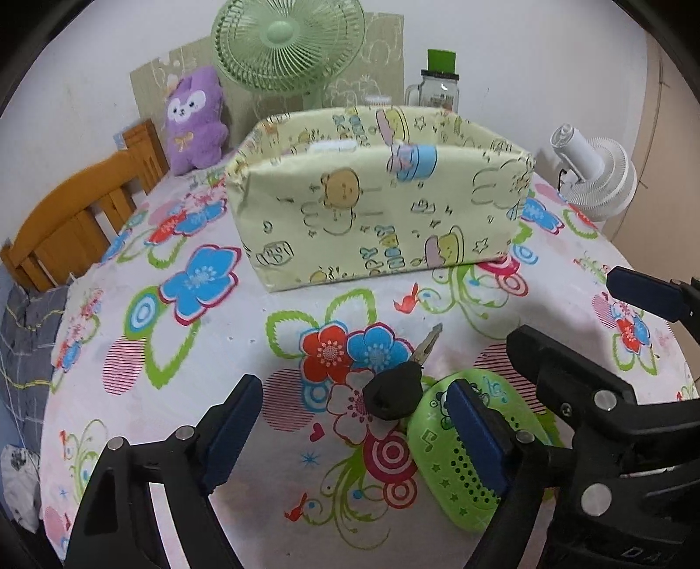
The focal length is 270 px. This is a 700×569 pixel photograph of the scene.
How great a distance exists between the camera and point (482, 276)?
19.7cm

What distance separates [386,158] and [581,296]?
210mm

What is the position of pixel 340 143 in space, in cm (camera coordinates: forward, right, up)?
(19.8, -1.0, 13.8)

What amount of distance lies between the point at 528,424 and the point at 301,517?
0.13 meters

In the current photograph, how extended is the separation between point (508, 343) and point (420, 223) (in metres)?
0.10

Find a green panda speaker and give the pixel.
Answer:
(464,455)

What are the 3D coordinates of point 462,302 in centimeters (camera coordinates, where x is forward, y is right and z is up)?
(18.2, 7.9, 0.3)

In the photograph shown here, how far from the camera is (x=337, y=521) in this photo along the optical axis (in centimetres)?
10.2

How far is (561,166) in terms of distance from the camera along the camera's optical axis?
61.7cm

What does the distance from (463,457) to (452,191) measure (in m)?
0.15

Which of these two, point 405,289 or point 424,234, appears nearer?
point 424,234

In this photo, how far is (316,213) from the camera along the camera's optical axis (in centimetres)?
14.4

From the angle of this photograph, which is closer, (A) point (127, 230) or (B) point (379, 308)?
(B) point (379, 308)

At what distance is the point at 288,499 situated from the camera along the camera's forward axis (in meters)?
0.11

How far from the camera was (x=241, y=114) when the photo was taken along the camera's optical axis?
1.408ft

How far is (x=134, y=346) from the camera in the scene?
170 mm

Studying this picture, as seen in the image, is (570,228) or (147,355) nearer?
(147,355)

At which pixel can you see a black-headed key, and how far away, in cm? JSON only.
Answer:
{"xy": [396, 388], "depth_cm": 14.1}

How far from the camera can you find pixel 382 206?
14.5cm
